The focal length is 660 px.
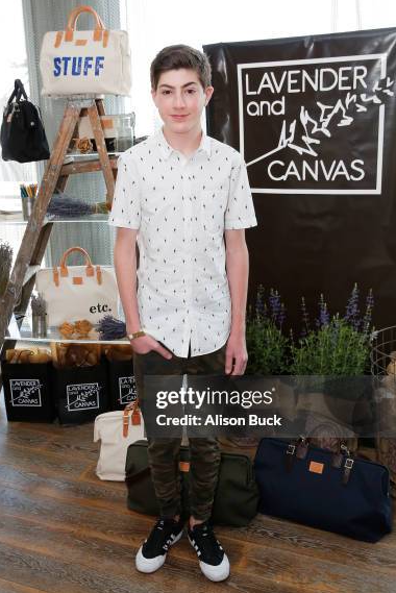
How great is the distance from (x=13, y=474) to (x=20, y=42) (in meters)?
2.54

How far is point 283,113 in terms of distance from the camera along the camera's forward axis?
2804mm

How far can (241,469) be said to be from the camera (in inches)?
89.2

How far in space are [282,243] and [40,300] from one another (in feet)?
3.75

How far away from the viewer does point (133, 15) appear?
3.54 m

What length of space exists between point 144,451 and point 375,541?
0.85 m

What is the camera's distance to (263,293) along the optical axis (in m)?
3.04

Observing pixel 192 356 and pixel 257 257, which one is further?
pixel 257 257

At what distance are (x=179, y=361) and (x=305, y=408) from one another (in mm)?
979

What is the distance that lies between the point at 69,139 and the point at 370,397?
5.47 ft

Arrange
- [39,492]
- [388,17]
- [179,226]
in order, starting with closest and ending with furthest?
1. [179,226]
2. [39,492]
3. [388,17]

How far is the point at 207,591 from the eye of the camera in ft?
6.57

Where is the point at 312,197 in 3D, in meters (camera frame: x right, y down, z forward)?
(0.49, -0.43, 2.84)

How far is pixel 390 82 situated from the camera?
2.63m

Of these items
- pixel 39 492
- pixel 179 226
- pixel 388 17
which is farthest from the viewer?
pixel 388 17

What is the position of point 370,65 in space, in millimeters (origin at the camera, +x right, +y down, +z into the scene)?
(689, -925, 2640)

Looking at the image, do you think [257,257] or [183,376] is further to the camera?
[257,257]

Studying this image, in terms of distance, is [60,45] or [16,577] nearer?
[16,577]

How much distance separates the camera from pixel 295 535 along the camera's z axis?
7.44ft

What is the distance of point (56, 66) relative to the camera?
8.64ft

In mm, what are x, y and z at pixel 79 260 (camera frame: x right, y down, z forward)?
(-728, -224, 4043)

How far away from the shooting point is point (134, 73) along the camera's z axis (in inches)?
142

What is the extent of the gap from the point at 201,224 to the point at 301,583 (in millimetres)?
1151
